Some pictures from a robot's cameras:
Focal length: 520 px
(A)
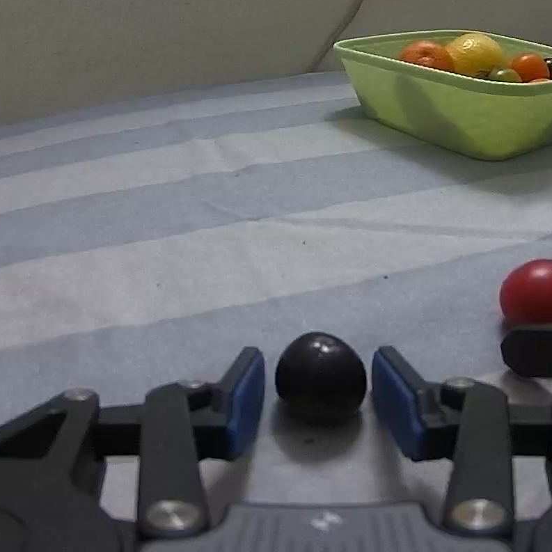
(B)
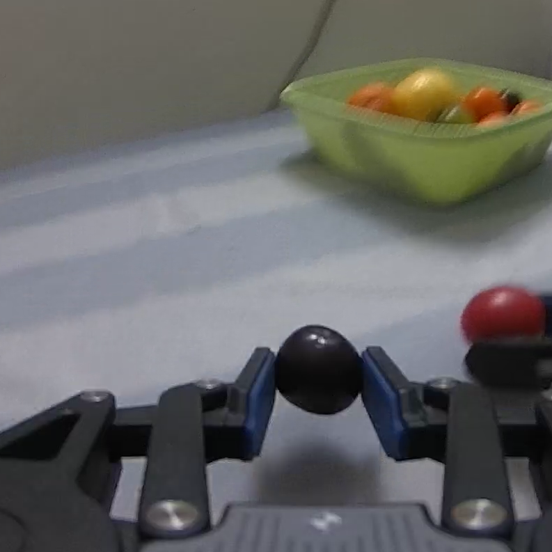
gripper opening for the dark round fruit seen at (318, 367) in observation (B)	26 mm
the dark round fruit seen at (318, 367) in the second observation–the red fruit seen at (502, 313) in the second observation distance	71 mm
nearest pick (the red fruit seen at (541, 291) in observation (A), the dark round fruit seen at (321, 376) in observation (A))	the dark round fruit
